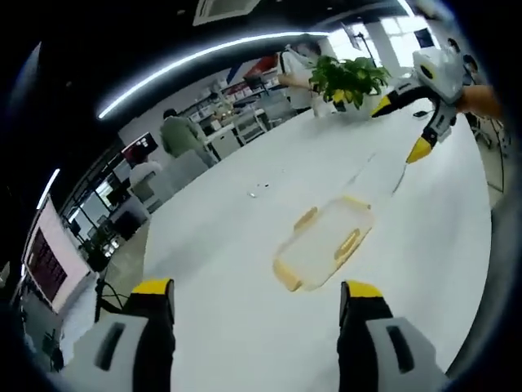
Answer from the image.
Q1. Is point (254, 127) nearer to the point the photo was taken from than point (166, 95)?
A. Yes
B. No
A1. A.

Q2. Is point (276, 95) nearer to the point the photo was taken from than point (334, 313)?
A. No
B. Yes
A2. A.

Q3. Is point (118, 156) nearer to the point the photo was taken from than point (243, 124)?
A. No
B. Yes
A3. A.

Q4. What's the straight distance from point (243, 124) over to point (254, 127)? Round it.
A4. 0.2 m

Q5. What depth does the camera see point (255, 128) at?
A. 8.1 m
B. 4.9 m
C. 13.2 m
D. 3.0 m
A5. D.

